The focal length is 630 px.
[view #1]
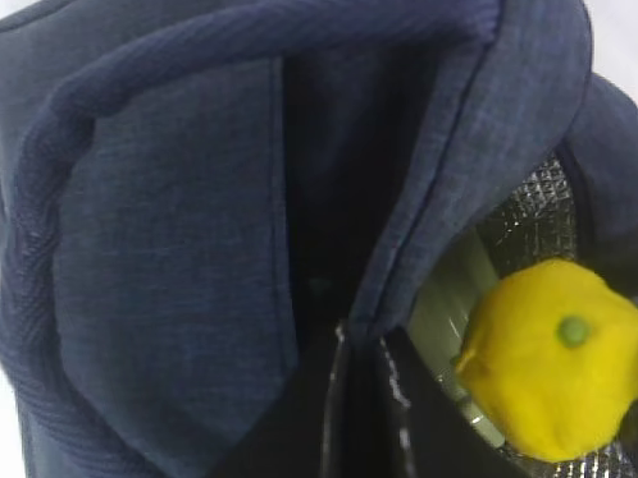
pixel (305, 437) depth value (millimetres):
88
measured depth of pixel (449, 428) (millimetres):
89
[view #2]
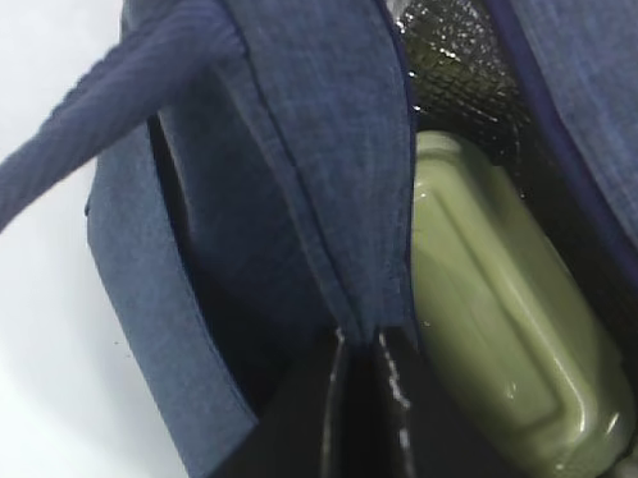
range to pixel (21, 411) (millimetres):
242
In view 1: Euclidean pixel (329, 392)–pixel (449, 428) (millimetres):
18
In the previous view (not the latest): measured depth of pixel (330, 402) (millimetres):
93
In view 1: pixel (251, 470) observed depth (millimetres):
80
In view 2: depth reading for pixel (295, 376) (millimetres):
106
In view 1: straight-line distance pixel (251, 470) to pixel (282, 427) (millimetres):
11
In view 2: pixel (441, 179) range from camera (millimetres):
204
